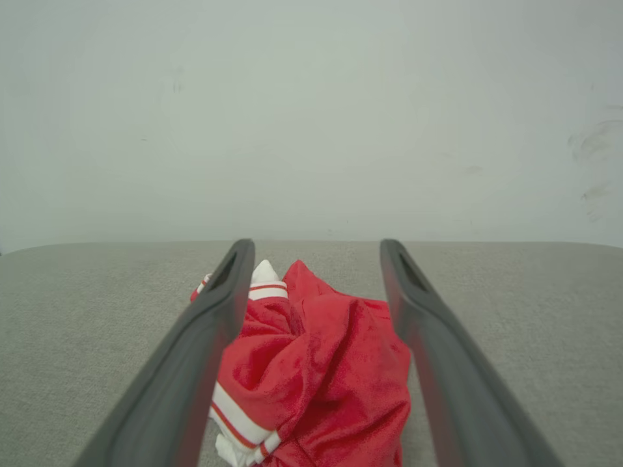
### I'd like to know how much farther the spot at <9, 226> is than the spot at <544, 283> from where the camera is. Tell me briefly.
By about 20.3 in.

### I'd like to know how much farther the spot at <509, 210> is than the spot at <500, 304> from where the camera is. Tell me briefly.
By about 10.5 in.

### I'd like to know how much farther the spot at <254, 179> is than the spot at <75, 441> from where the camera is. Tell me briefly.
By about 17.0 in.

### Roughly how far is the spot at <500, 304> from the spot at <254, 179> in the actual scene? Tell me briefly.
About 19.6 in, straight-line.

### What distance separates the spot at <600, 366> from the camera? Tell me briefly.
Maybe 9.6 in.

